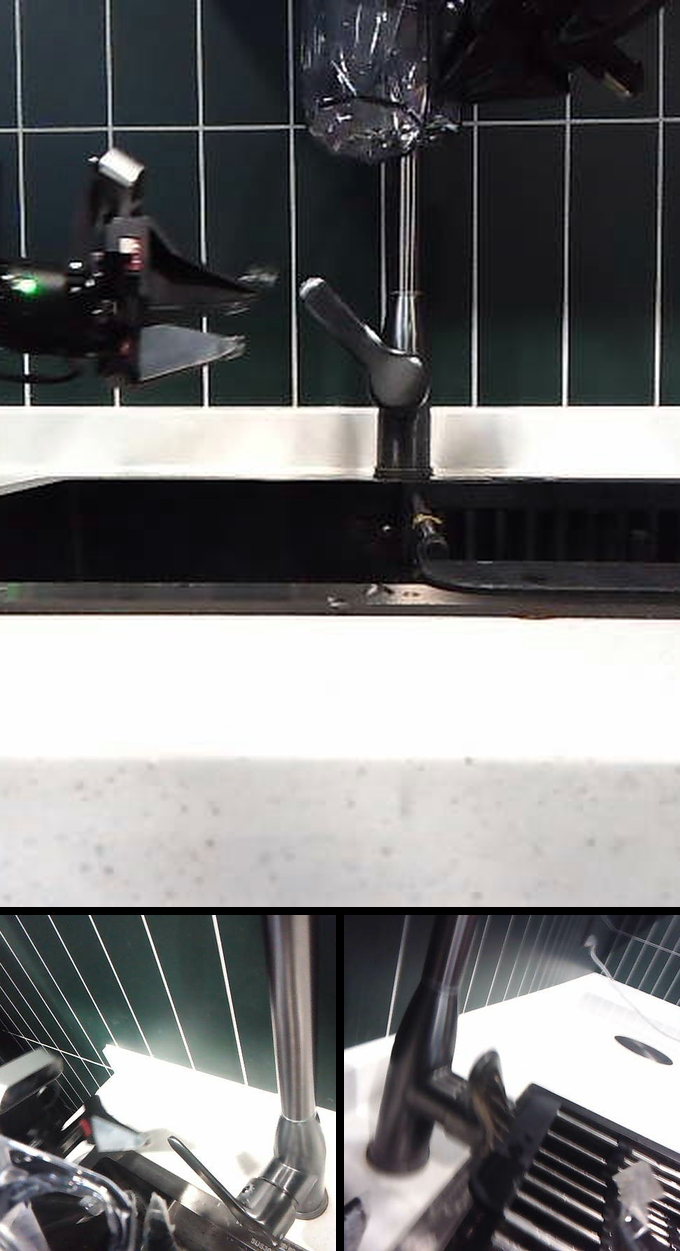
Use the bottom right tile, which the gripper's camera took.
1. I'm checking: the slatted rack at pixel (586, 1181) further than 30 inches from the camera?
No
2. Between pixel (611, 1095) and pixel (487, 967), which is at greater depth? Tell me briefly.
Pixel (611, 1095), by depth.
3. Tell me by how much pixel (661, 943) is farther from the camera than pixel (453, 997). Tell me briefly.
by 60.2 inches
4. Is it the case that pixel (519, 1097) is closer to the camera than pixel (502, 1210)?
No
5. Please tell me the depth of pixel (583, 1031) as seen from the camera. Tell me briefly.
Close to 32.5 inches.
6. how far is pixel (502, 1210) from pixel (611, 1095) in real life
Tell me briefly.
roughly 13.4 inches
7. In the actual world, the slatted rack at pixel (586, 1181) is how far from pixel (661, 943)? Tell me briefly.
Straight line: 68.4 inches.
